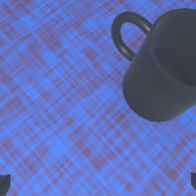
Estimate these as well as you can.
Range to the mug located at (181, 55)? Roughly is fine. The depth is 30cm.
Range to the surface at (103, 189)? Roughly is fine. The depth is 28cm.
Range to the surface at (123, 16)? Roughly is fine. The depth is 25cm.
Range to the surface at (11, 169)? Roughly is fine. The depth is 28cm.
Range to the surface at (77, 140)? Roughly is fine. The depth is 29cm.
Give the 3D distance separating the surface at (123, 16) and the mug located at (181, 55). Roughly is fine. About 9cm apart.
